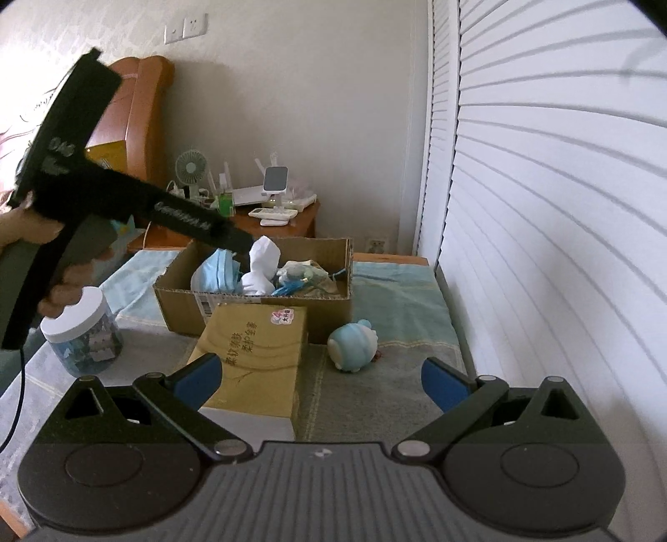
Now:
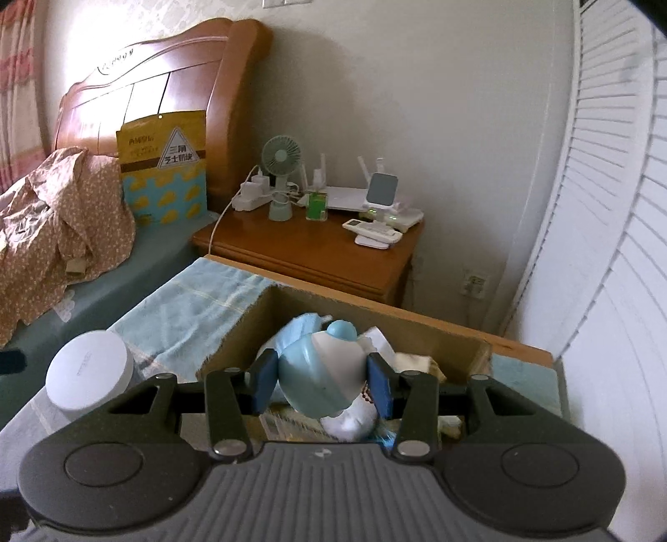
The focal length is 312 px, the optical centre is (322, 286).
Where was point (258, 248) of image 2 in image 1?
[183, 243]
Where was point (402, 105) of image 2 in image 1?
[286, 108]
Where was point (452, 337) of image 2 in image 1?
[324, 242]
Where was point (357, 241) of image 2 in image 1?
[261, 223]
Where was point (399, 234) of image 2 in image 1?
[295, 211]
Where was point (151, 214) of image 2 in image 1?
hidden
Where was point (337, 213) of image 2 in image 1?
[243, 208]
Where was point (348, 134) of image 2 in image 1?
[245, 141]
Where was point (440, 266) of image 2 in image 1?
[342, 237]
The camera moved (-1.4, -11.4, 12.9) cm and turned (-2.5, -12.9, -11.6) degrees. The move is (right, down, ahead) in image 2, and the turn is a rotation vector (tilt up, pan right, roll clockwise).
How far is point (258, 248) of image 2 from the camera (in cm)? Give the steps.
Match in image 1: (183, 243)
Lens distortion: too large to triangulate
Depth ≈ 64.9 cm
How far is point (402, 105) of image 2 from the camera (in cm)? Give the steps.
Match in image 1: (286, 108)
Lens distortion: too large to triangulate
Depth ≈ 71.4 cm
